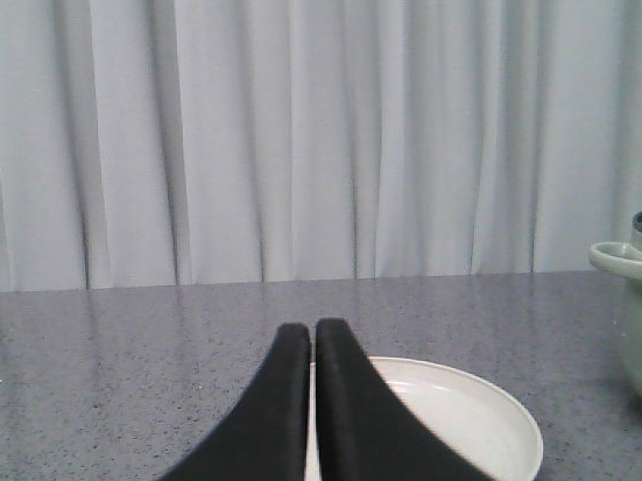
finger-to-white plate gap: 32 cm.
